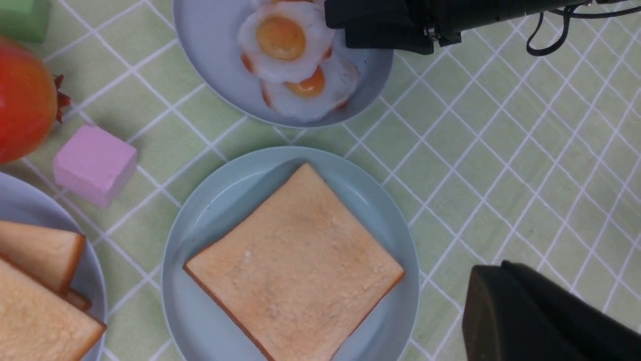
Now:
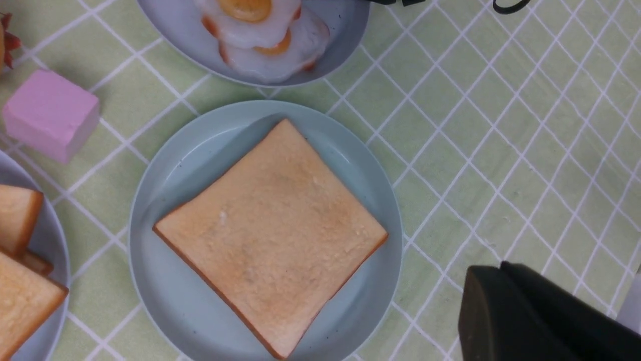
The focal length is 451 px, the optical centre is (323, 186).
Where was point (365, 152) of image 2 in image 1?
[382, 193]
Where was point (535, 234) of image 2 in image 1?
[552, 271]
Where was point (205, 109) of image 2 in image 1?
[233, 155]
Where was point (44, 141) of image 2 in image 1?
[88, 188]
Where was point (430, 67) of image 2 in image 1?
[443, 111]
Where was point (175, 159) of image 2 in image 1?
[204, 202]
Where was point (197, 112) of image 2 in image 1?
[226, 158]
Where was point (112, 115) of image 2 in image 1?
[149, 162]
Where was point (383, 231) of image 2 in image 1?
[400, 269]
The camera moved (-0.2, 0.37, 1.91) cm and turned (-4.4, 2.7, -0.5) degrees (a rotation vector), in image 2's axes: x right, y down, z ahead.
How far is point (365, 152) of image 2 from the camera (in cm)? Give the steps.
In image 1: (382, 193)
Lens distortion: small
Corrected for the turn = (382, 193) rotated by (4.4, -2.7, 0.5) degrees = (361, 159)
Disparity in y = 159 − 152 = 7 px, too small to triangulate
Depth by eye ≈ 34.1 cm
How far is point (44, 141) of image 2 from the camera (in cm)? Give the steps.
In image 1: (88, 188)
Lens distortion: small
Corrected for the turn = (88, 188) rotated by (4.4, -2.7, 0.5) degrees = (60, 151)
Disparity in x = 60 − 44 = 16 px
Pixels from centre = 60 − 323 = -263 px
Depth = (focal length × move right − pixels from centre × move ahead) ÷ disparity = (451 × (-0.2) − (-263) × 1.91) ÷ 16 = (-90.2 − (-502.33)) ÷ 16 = 412.13 ÷ 16 = 25.8 cm
